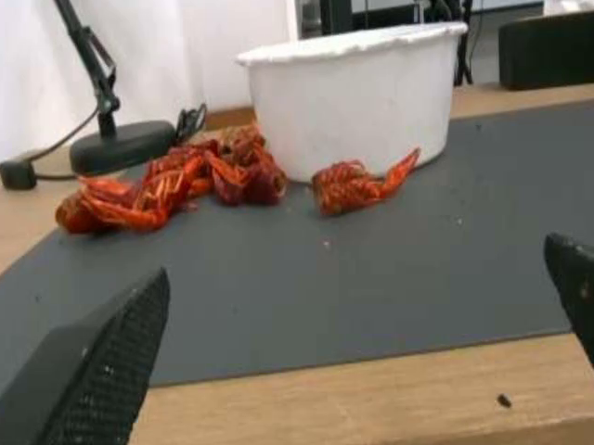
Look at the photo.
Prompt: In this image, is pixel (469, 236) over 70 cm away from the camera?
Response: nope

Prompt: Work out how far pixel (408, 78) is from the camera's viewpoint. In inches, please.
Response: about 14.5 in

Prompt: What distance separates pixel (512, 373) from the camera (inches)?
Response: about 7.0 in

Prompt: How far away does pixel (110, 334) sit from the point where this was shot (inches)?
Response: about 3.6 in

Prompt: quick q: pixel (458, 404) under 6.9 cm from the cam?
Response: nope

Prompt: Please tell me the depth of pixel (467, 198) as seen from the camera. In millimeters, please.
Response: about 334 mm

